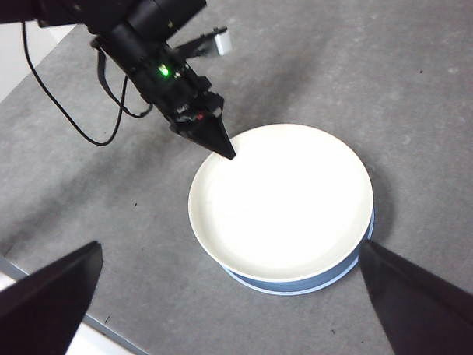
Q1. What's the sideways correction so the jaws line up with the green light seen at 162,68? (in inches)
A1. Left: 2.8 inches.

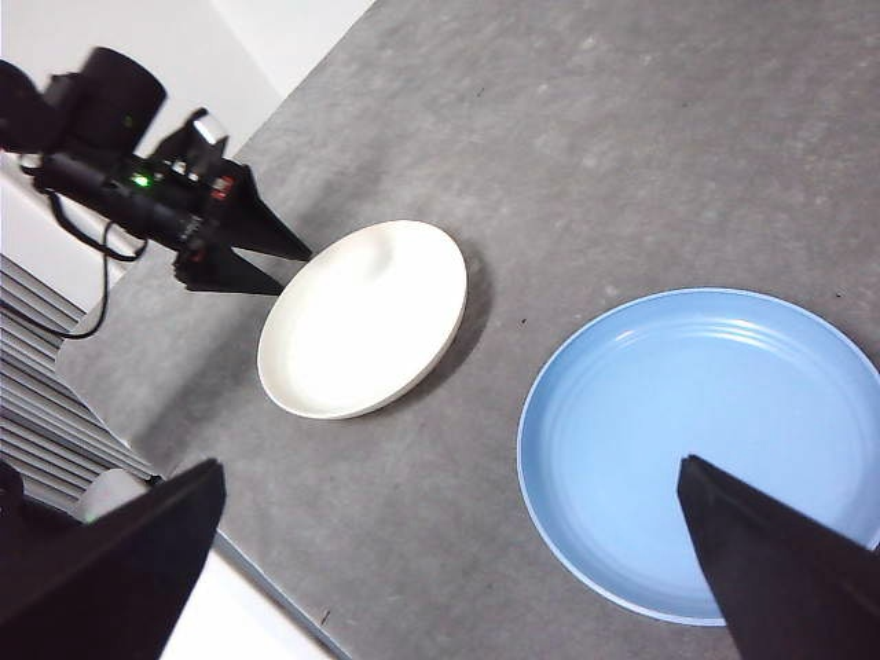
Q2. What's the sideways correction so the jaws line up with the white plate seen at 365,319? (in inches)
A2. Left: 3.0 inches.

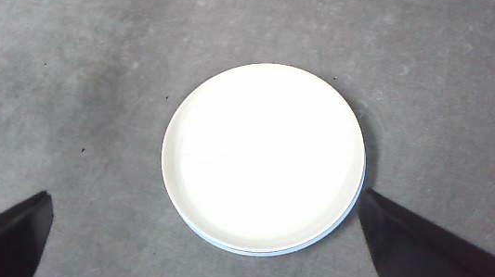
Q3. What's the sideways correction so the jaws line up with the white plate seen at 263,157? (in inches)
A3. Right: 2.4 inches.

